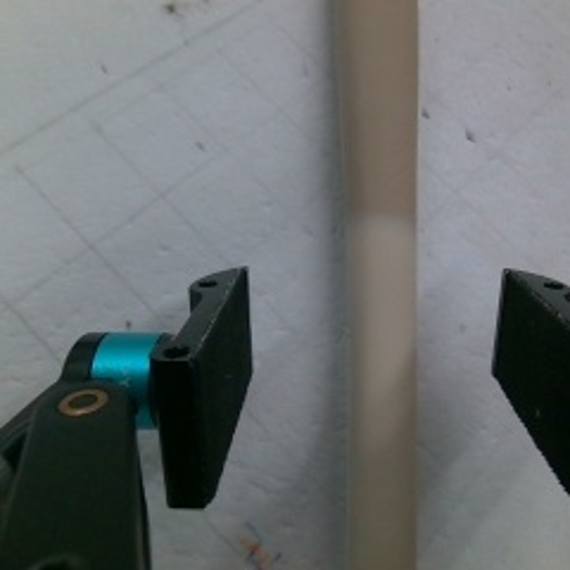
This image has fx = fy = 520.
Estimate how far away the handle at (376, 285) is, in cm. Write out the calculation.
Real span: about 1.6 cm
Edge pixels: (347, 285), (416, 285)
Span in pixels = 416 - 347 = 69 px
Depth = focal length * real span / span in pixels = 520 * 1.6 / 69 = 12.1 cm
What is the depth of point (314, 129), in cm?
13.7
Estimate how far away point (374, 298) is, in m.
0.116
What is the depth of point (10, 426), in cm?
6.9
